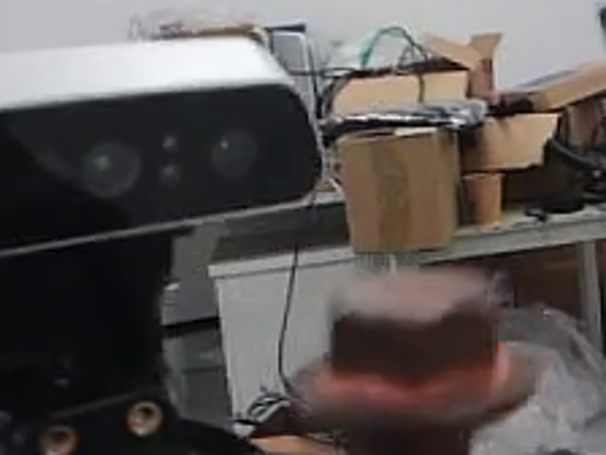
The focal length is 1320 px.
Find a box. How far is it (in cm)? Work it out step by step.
Position in the image: (401, 174)
Endpoints: (346, 193), (459, 186)
Apparent span = sqrt((459 - 346)**2 + (193 - 186)**2) = 113 px
Real span ~ 19.8 cm
Depth = focal length * real span / apparent span = 1320 * 19.8 / 113 = 231.3 cm
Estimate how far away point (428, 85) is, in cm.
268.0
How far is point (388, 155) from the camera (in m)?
2.248
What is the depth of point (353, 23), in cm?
367.9
